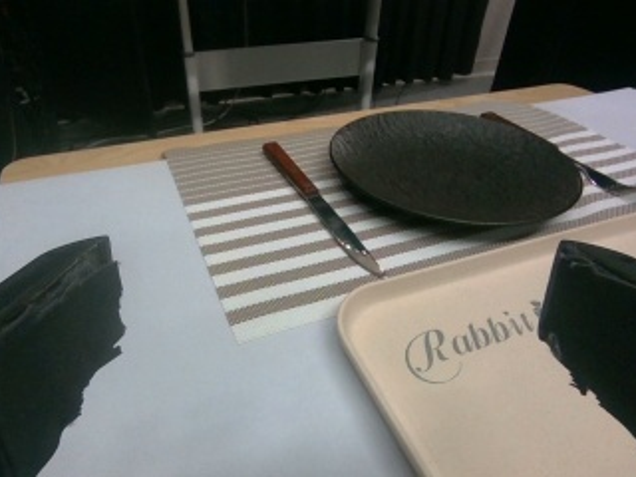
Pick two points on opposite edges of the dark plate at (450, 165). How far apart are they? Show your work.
Real span ≈ 20.4 cm
Opposite edges: (330, 148), (581, 187)
Apparent span = sqrt((581 - 330)^2 + (187 - 148)^2) = 254 px
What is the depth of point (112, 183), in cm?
38.0
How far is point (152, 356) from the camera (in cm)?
23.4
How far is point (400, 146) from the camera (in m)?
0.42
